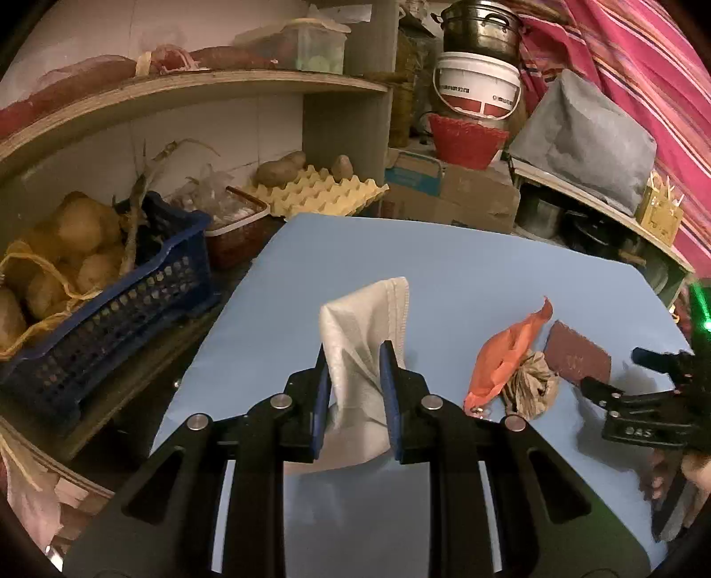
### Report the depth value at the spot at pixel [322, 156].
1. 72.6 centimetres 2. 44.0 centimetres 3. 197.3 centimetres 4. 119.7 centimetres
1

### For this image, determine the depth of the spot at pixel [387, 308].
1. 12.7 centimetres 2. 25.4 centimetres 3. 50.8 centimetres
1

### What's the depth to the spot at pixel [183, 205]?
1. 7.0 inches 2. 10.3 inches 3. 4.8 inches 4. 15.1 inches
4

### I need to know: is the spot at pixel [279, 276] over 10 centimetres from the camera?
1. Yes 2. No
1

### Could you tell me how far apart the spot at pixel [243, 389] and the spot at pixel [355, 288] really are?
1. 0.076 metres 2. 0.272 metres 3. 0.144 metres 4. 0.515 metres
3

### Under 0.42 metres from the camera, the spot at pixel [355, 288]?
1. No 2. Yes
2

